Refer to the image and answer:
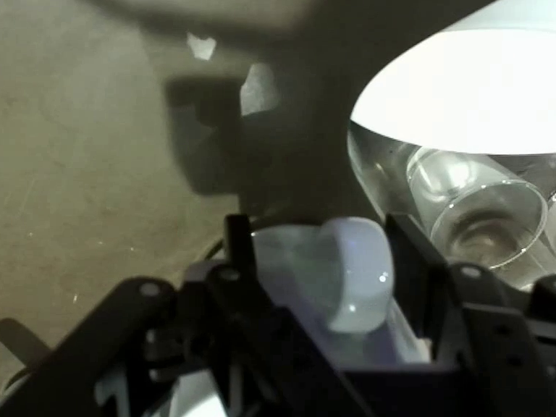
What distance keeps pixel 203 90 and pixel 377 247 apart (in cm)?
7.2

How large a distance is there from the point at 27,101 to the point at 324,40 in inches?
3.70

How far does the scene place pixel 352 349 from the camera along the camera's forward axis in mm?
143

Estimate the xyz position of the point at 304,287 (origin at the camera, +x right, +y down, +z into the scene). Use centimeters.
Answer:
(0.7, 2.3, 15.7)

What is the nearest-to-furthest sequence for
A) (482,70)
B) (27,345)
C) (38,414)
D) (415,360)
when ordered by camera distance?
(38,414), (415,360), (27,345), (482,70)

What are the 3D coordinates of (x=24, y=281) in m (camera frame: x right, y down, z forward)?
(-0.102, 0.030, 0.206)

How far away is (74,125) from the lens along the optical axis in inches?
6.57

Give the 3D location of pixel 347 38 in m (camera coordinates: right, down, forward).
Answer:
(0.020, -0.050, 0.159)

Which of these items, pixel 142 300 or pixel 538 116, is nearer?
pixel 142 300

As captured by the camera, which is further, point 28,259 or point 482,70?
point 482,70

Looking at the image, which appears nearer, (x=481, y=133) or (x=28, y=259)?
(x=28, y=259)

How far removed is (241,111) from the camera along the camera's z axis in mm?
170

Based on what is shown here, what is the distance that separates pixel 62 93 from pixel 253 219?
0.261ft

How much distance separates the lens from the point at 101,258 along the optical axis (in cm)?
20.2

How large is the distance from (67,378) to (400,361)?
0.293 feet

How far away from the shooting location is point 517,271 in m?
0.42

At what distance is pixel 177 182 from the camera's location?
0.18 metres

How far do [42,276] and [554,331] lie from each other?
175 mm

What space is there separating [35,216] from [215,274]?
0.322ft

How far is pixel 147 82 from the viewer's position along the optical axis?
161 millimetres

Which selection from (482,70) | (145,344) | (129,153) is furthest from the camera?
(482,70)

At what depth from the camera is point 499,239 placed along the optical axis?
0.39 metres

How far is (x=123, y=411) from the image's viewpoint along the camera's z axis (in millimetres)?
100
